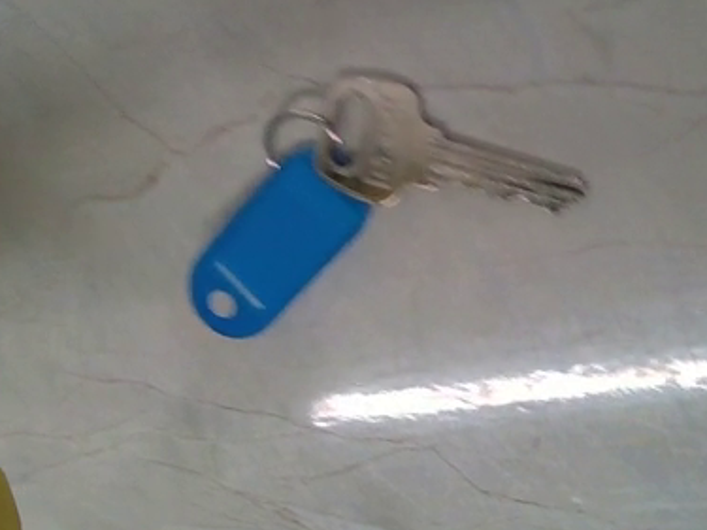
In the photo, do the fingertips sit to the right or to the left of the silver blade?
left
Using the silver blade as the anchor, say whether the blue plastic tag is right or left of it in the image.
left
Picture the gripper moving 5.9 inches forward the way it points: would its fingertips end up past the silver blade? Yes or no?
yes
